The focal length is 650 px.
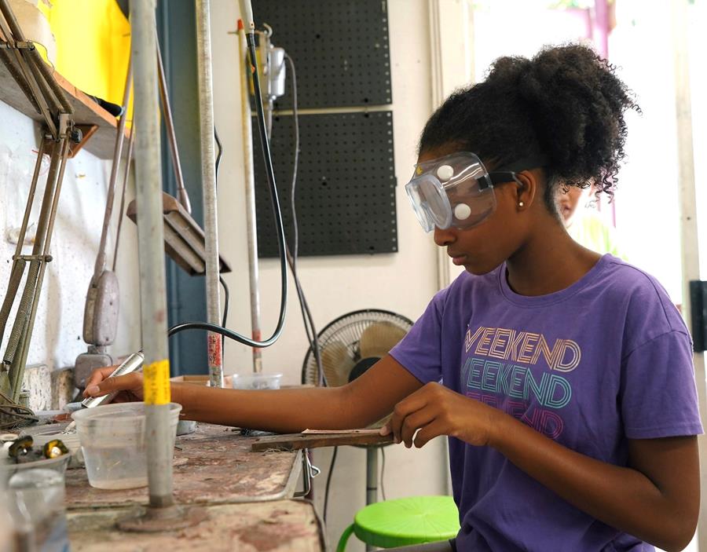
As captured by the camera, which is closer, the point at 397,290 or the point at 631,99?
the point at 631,99

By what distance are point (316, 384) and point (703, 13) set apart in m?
2.02

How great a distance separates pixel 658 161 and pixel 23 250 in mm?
2265

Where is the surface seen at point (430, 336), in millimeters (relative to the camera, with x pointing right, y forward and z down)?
(153, 1310, 121)

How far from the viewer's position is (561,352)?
104 cm

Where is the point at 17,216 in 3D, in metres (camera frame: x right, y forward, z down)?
(-0.74, 1.45, -0.13)

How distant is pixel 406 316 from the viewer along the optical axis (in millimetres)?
2576

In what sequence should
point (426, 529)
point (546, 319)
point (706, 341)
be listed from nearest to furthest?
point (546, 319)
point (426, 529)
point (706, 341)

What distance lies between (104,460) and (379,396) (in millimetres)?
601

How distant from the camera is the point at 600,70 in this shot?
3.76 feet

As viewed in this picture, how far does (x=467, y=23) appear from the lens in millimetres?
2607

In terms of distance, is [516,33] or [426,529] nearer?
[426,529]

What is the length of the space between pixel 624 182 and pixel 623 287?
1.81 meters

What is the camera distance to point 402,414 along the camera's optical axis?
988 mm

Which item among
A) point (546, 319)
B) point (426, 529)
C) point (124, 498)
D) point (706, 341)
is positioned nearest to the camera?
point (124, 498)

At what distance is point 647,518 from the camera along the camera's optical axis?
938mm

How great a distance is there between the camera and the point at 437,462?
2.56 meters

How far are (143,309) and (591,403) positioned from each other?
70 cm

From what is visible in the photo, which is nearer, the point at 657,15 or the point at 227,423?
the point at 227,423

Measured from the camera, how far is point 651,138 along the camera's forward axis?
2.58 metres

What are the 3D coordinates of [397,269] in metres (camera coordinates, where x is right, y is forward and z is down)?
(0.18, 2.58, -0.02)

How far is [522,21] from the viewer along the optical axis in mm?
2703

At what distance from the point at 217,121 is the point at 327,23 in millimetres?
574
